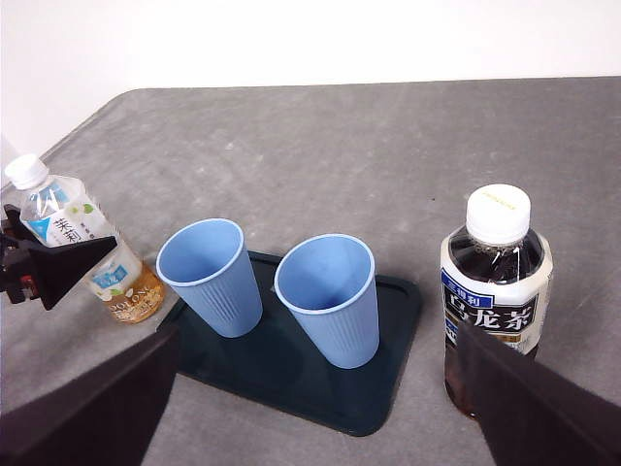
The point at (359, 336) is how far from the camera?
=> 14.3 in
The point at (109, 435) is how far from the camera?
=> 3.5 in
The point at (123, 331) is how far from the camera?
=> 19.5 in
